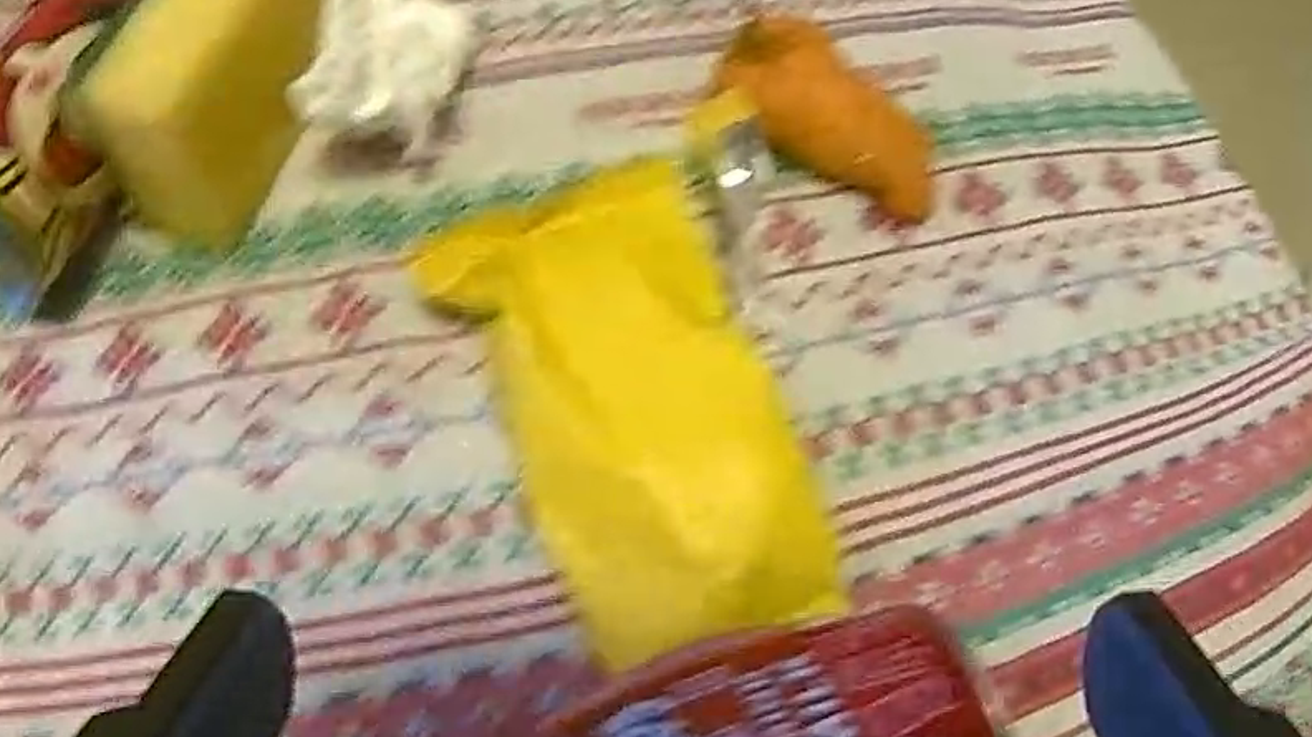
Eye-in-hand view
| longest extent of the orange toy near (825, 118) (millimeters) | 69 |
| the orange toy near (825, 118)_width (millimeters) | 28 |
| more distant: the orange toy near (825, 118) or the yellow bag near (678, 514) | orange toy |
